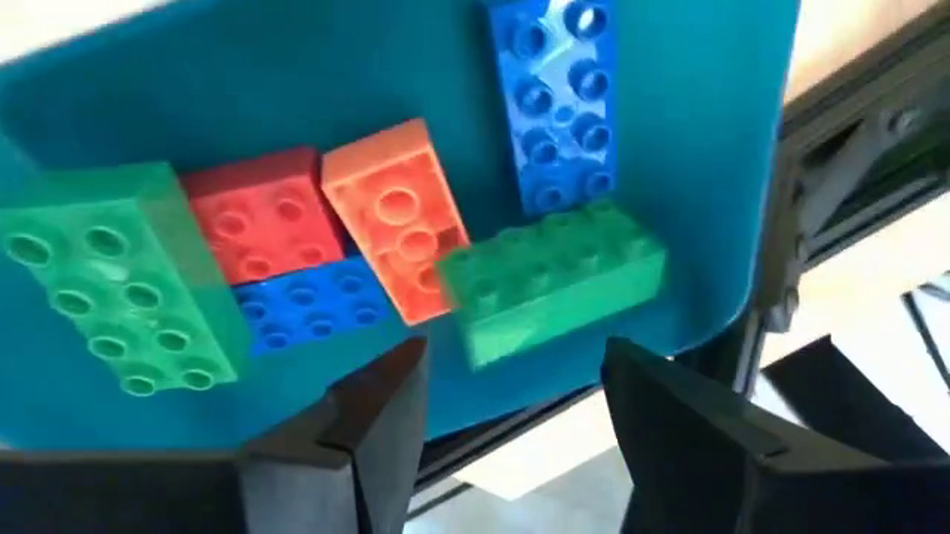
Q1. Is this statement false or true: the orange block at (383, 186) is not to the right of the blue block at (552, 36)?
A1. true

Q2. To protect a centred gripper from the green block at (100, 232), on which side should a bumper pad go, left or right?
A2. left

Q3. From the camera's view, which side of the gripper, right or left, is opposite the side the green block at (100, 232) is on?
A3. right

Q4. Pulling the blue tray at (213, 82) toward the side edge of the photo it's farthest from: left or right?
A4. right

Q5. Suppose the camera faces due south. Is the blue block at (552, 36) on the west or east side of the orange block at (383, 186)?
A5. west

